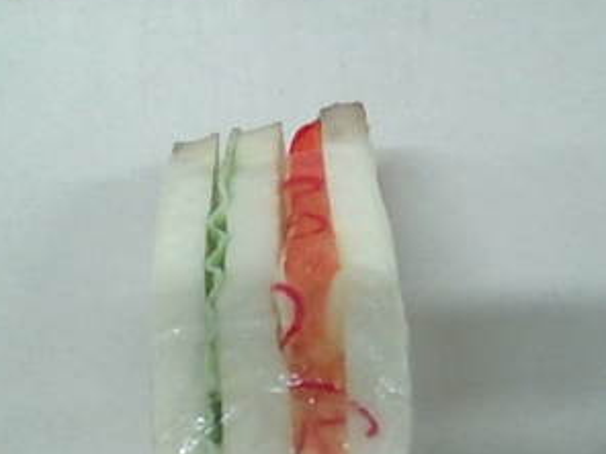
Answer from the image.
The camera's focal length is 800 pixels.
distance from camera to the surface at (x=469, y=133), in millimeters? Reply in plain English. That's 241 millimeters.
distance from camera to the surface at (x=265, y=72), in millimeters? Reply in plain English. That's 241 millimeters.
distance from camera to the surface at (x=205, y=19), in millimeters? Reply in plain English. That's 241 millimeters.
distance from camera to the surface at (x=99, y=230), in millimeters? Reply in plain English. That's 246 millimeters.
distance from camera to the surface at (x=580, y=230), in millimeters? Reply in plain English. That's 241 millimeters.
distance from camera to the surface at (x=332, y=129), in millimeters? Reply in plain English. That's 162 millimeters.
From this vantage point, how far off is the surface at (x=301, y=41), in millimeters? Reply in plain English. Looks like 240 millimeters.
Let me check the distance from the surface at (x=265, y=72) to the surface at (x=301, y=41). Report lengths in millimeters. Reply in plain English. Looks like 14 millimeters.
